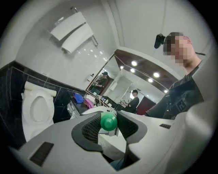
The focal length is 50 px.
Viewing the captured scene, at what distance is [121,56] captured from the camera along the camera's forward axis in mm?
1069

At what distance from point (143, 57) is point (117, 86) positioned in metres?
1.778

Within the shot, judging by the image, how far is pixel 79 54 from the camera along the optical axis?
57.1 centimetres

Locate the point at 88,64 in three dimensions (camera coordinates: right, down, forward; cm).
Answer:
(-31.2, -35.1, 77.1)

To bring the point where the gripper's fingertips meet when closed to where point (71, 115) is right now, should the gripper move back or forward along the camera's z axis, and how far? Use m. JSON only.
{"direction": "forward", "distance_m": 0.445}

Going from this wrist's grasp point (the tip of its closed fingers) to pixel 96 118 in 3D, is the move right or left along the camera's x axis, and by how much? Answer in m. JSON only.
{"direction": "left", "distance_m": 0.029}

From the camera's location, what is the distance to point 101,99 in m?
1.139

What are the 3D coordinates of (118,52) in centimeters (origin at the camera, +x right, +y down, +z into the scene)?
(23.4, -72.7, 101.4)

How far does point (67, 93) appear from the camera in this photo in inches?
26.74

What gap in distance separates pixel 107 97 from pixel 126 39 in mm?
2259

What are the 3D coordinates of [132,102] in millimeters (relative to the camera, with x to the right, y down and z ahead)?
(1016, 672, 1936)

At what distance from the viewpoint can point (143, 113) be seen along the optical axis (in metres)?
1.764

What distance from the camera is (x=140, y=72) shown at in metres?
1.028

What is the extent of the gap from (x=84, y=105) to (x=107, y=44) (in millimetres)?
1122

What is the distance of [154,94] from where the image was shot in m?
1.717

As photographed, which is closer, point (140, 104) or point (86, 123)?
point (86, 123)

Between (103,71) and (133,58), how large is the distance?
0.672 meters

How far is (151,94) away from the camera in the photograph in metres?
1.869

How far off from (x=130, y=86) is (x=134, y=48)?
184.4 cm

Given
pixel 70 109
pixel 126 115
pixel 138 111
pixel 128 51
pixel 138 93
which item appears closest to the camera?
pixel 126 115

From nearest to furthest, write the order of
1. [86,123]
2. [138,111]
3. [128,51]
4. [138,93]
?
[86,123] < [128,51] < [138,111] < [138,93]

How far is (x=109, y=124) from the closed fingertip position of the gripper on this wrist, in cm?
4.1

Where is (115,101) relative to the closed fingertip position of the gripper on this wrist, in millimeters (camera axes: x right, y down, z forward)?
(350, 696, 2265)

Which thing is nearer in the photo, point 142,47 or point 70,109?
point 70,109

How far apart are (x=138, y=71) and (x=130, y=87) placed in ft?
4.726

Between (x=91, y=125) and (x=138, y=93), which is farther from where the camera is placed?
(x=138, y=93)

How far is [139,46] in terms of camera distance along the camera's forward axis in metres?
0.705
